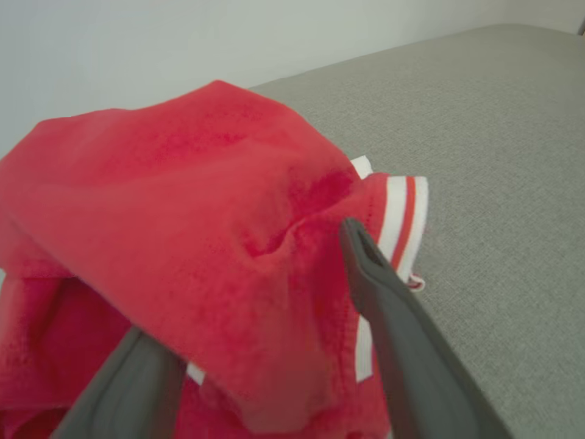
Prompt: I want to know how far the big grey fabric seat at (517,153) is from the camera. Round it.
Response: 12 in

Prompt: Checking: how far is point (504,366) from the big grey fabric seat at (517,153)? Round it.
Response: 8 in

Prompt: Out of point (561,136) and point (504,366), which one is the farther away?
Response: Point (561,136)

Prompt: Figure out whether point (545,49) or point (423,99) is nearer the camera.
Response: Point (423,99)

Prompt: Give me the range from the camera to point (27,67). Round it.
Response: 13 in

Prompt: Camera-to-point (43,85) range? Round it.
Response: 14 in

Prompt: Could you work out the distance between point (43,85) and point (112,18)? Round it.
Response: 5 in

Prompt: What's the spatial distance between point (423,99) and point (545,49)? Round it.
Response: 12 in

